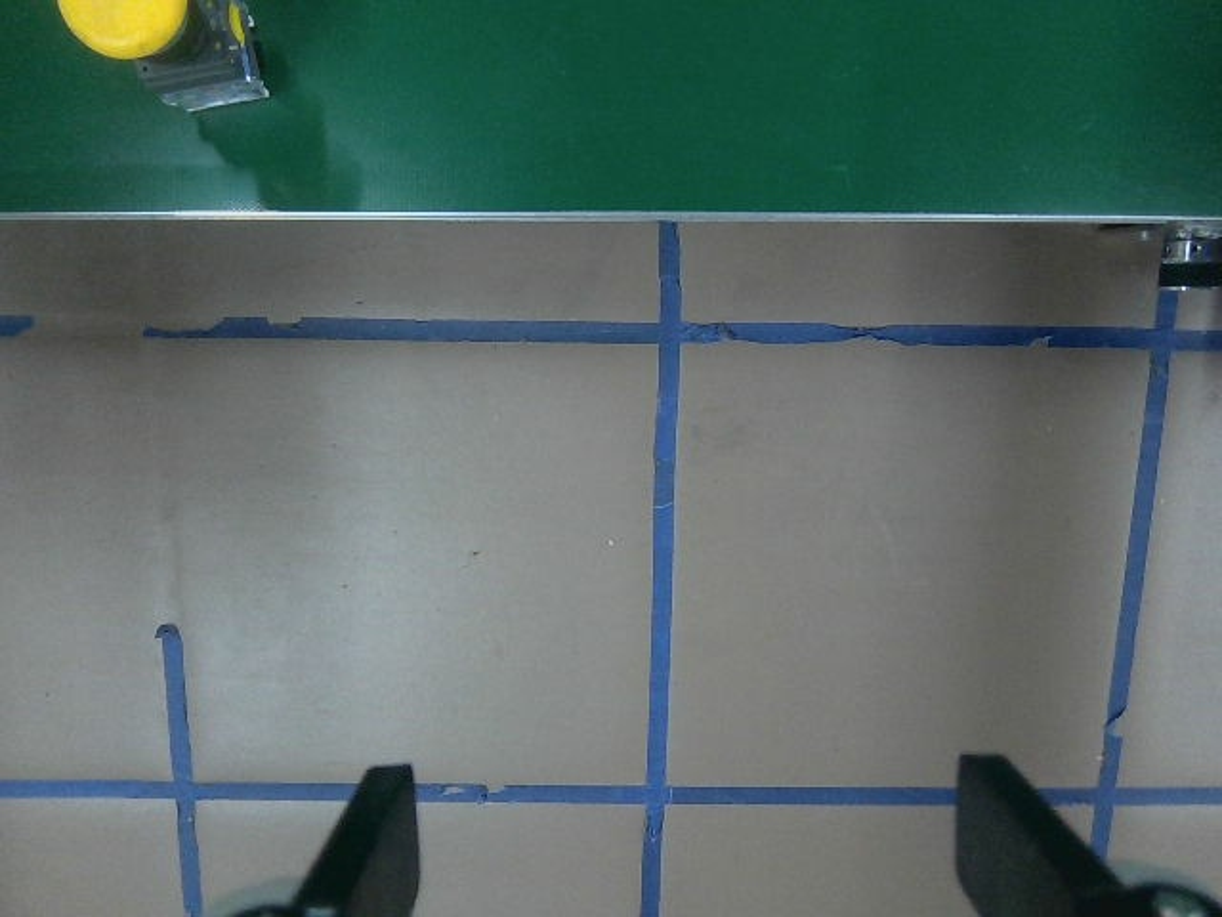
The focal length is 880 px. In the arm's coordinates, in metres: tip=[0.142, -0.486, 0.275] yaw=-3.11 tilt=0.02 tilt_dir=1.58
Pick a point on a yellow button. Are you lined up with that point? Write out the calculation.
Yellow button: at (125, 29)
Spot straight below the gripper: (641, 513)
Offset right in the image ≈ -0.167 m
Offset up in the image ≈ 0.184 m
Image right, in the arm's axes = (cos(yaw), sin(yaw)) = (cos(-3.11), sin(-3.11)) = (-1.000, -0.032)
Image up, in the arm's axes = (-sin(yaw), cos(yaw)) = (0.032, -1.000)
Move = offset right × image right + offset up × image up = -0.167 × (-1.000, -0.032) + 0.184 × (0.032, -1.000) = (0.173, -0.179) m
Target = tip + move = (0.142, -0.486) + (0.173, -0.179) = (0.315, -0.665) m
Length of the move = √(0.173² + (-0.179)²) = 0.249 m
Lined up (within 0.02 m)? 0.249 ≥ 0.02, so no
